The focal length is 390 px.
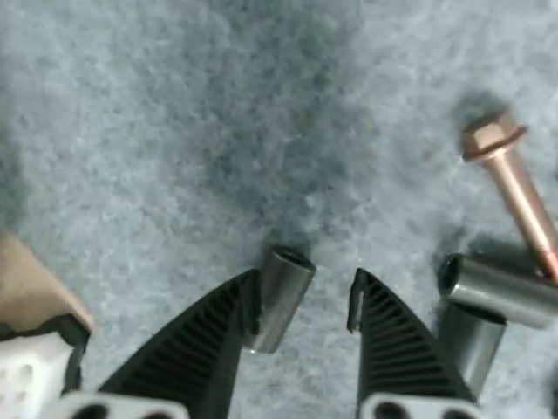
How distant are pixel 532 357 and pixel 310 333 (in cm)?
7.9

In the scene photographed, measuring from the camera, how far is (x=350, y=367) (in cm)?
14.6

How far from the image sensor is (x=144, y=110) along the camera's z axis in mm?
139

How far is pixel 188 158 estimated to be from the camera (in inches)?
5.50

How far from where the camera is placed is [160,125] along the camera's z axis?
0.456 feet

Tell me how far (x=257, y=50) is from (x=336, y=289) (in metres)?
0.088

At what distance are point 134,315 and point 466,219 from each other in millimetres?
126

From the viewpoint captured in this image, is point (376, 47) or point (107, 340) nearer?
point (376, 47)

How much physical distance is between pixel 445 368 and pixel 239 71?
108 millimetres

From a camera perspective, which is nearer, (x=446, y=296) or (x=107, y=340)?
(x=446, y=296)

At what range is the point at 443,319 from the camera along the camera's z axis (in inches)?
5.47

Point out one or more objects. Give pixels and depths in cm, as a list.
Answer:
- sleeve [282,298]: 13.2 cm

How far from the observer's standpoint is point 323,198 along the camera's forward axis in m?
0.138

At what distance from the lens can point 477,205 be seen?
13.5 cm

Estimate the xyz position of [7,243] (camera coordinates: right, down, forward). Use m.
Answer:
(-0.108, 0.013, 0.151)

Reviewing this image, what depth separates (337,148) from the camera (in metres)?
0.135

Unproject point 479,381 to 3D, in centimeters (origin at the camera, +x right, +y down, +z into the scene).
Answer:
(6.2, 5.6, 12.9)
